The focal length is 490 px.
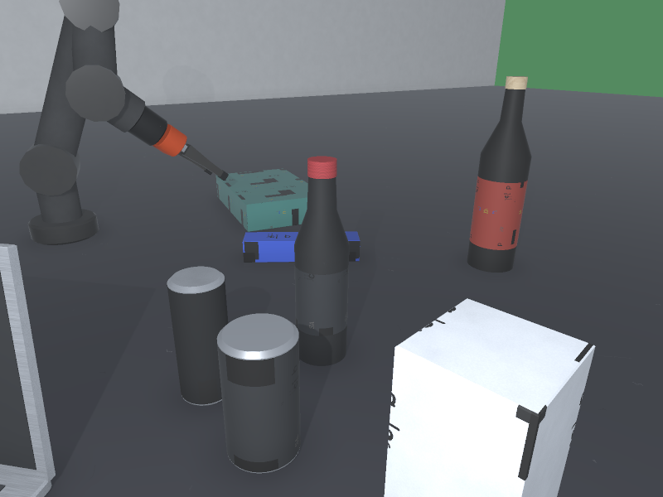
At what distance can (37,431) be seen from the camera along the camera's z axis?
1.238ft

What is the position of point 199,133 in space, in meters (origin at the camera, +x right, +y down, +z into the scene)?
(-0.558, -0.485, 2.055)

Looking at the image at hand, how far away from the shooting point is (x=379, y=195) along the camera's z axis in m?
1.21

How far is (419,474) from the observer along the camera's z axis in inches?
9.83

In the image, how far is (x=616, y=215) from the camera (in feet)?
3.55

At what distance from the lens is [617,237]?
955 mm

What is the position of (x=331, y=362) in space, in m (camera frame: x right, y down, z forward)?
(0.000, 0.130, 0.556)

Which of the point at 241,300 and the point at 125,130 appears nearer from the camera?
the point at 241,300

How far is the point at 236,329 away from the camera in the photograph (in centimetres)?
39.7

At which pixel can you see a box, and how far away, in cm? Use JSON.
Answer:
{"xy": [264, 198], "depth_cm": 97.8}

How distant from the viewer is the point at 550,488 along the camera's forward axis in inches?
10.08

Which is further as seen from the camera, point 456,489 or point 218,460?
point 218,460

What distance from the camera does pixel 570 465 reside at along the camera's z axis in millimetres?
426

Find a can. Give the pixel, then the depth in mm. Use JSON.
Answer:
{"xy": [260, 391], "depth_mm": 377}

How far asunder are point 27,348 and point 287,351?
0.19 meters

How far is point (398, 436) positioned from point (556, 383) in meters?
0.09

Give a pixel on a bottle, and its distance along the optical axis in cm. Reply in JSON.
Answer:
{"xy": [501, 186], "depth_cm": 74.3}

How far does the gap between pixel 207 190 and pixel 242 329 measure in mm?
894

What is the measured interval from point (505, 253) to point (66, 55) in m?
0.79
